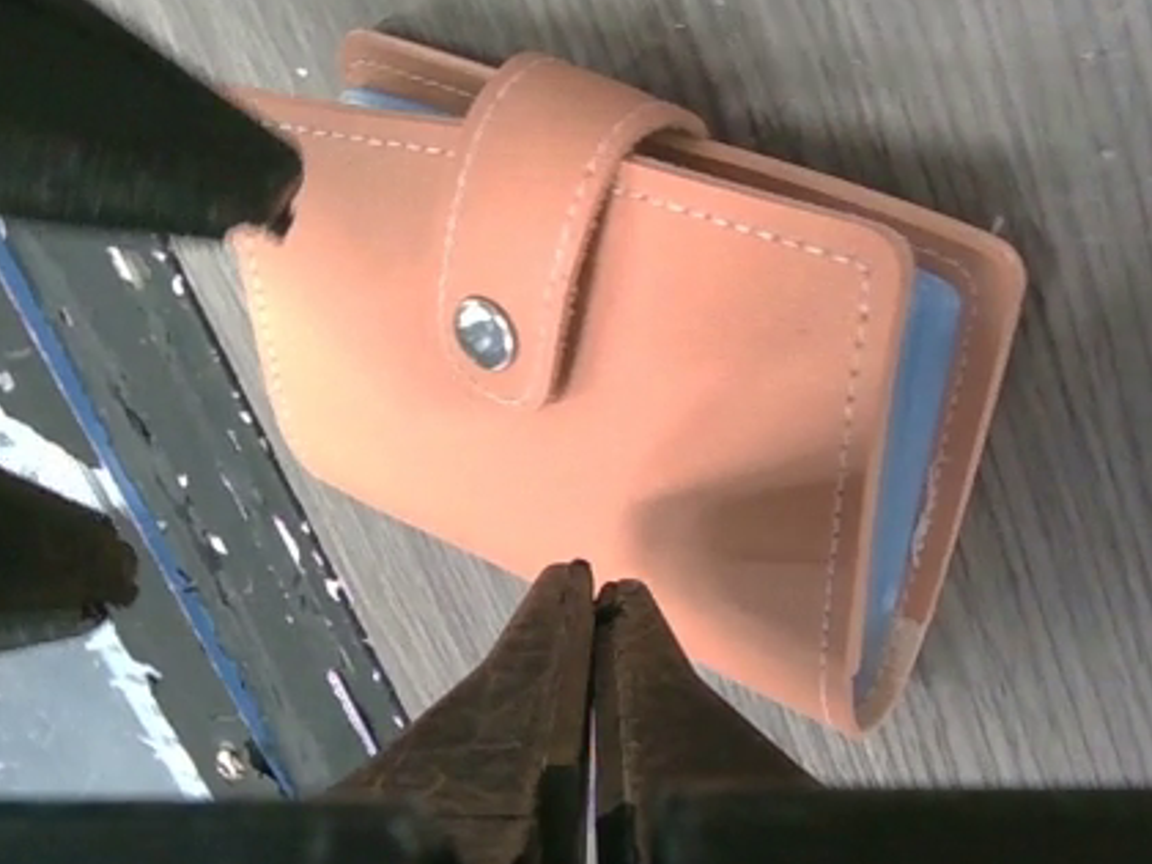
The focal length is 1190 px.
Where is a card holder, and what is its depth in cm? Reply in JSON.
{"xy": [634, 349], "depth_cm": 14.2}
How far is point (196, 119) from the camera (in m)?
0.095
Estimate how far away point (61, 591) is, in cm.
12.6
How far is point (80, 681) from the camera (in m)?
0.355
